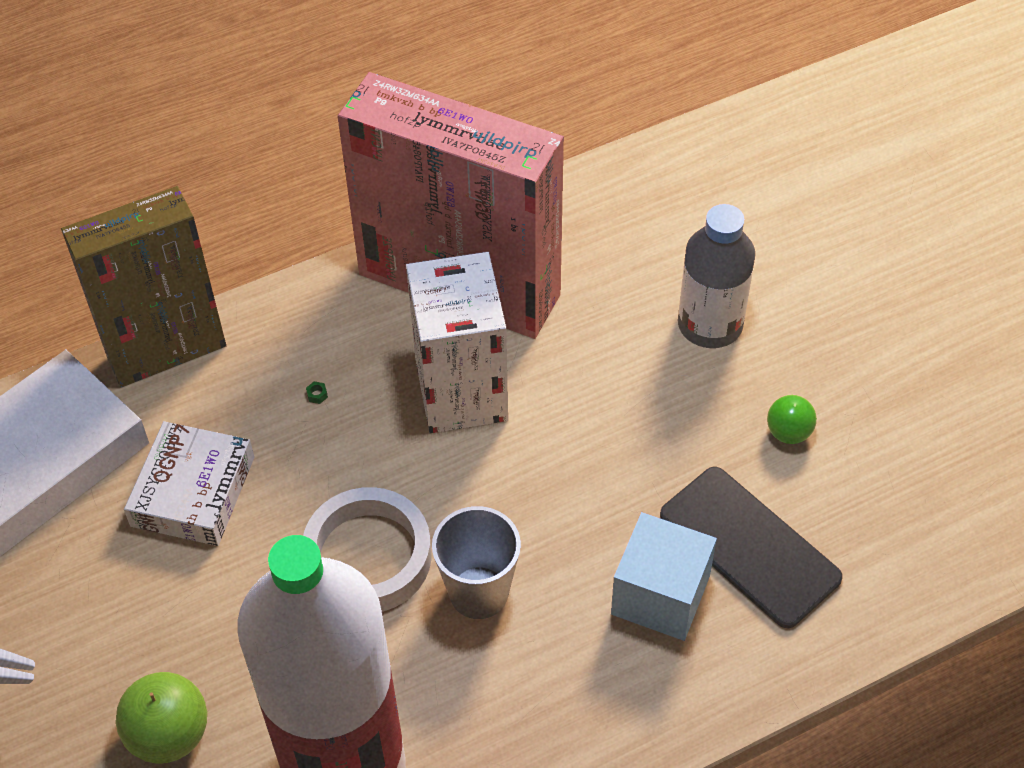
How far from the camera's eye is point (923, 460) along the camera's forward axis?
53.22 inches

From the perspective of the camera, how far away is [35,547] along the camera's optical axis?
131.5 centimetres

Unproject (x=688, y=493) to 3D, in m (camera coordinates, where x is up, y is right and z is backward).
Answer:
(-0.087, 0.140, -1.327)

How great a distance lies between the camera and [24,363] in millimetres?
2371

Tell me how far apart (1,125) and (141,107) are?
22.0 centimetres

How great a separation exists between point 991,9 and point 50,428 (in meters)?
0.991

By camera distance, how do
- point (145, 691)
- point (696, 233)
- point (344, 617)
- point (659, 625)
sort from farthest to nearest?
point (696, 233) > point (659, 625) > point (145, 691) > point (344, 617)

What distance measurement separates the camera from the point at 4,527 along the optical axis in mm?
1291

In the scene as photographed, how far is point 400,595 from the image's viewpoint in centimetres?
127.2

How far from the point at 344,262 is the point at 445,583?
0.362 m

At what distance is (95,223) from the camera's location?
1283 mm

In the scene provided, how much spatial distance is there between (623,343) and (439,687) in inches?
13.80

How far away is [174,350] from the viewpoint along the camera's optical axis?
1397 mm

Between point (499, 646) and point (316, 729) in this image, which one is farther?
point (499, 646)

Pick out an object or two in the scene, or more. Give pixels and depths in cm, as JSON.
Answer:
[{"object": "box", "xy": [454, 193], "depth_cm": 131.7}, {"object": "nut", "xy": [316, 387], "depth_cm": 139.5}]

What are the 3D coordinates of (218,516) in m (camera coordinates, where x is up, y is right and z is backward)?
(-0.103, -0.228, -1.298)

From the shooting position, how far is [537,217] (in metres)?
1.301

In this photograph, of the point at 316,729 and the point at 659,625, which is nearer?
the point at 316,729
